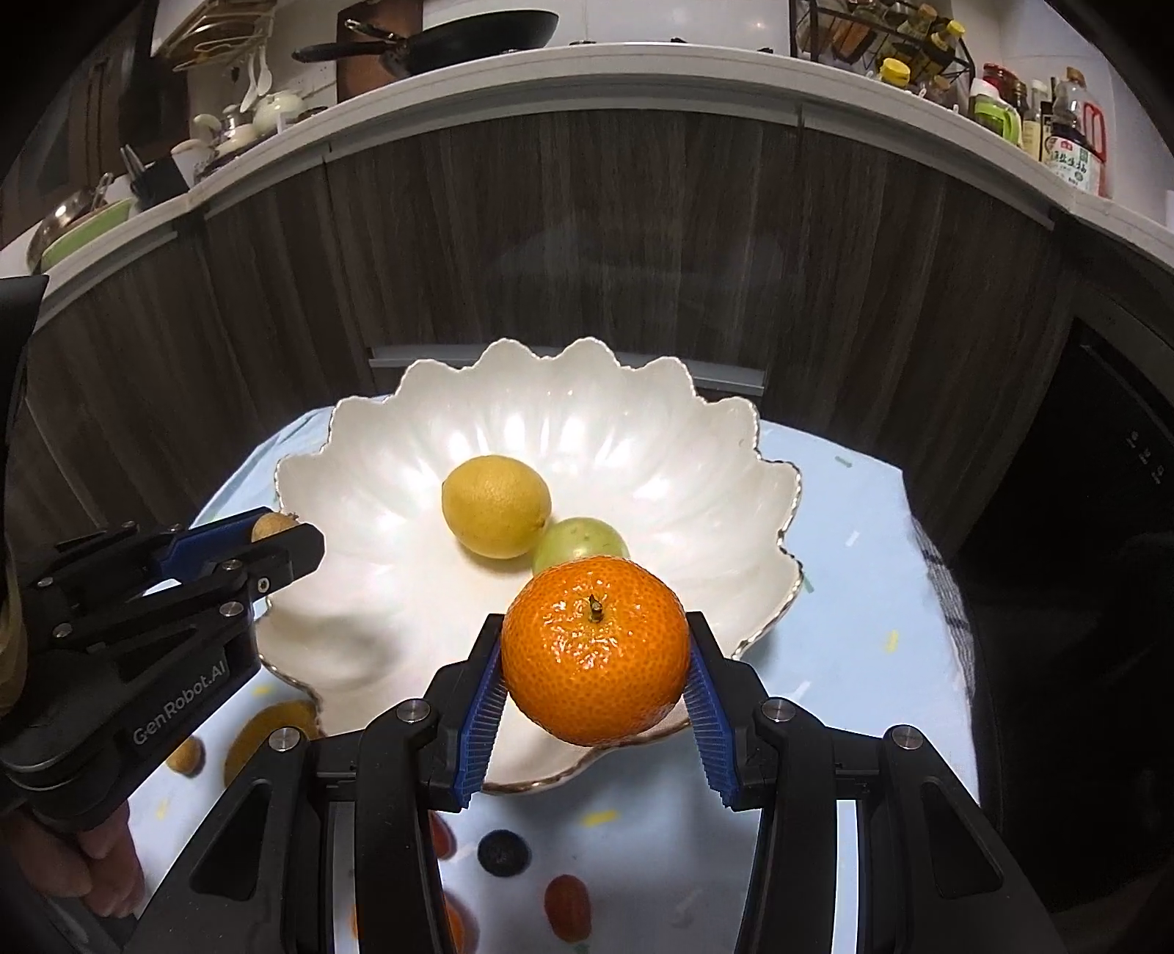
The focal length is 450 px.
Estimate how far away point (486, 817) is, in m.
0.158
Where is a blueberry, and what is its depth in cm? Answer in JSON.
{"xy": [503, 853], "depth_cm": 14.0}
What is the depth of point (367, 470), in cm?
27.4
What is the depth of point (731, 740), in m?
0.066
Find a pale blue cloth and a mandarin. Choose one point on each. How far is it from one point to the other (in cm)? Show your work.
Pale blue cloth: at (862, 647), depth ~ 20.4 cm
Mandarin: at (593, 637), depth ~ 9.0 cm
Gap in the image plane ~ 15.3 cm
Depth gap = 20.4 - 9.0 = 11.4 cm
Distance = sqrt(gap in the image plane**2 + depth gap**2) = sqrt(15.3**2 + 11.4**2) = 19.1 cm
